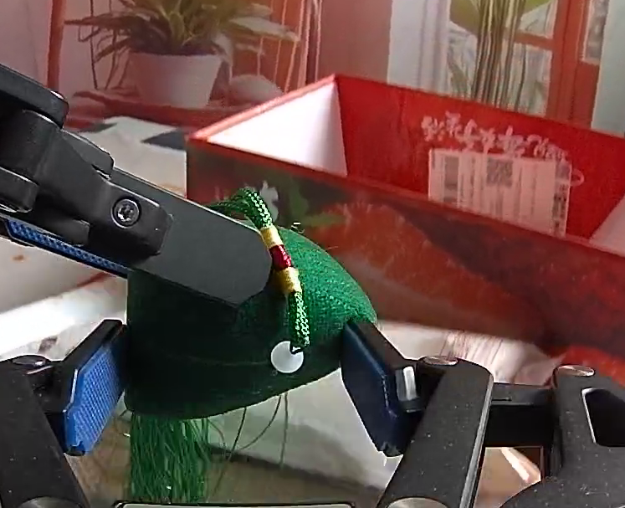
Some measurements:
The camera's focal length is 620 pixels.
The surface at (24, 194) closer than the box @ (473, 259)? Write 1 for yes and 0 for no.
1
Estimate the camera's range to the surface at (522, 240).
31.4 cm
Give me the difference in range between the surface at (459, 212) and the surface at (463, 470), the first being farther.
25.7 cm
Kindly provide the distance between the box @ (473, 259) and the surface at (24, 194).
27.2 cm
